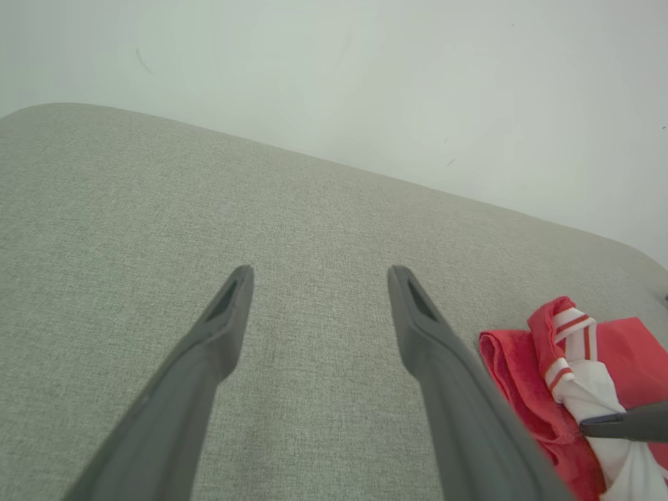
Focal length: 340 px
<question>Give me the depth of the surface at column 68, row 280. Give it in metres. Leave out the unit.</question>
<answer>0.202</answer>
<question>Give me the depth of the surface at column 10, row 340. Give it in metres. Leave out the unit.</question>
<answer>0.168</answer>
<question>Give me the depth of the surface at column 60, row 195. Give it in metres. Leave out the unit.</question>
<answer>0.252</answer>
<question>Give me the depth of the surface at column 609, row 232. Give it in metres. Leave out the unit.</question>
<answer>0.803</answer>
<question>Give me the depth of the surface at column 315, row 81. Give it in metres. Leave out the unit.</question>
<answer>0.547</answer>
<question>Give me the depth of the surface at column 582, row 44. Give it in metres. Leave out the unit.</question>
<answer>0.544</answer>
